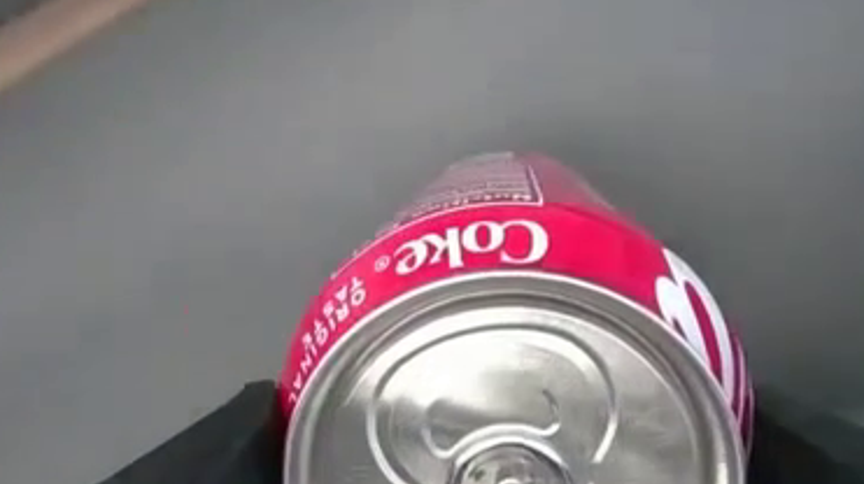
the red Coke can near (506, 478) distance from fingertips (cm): 2.2
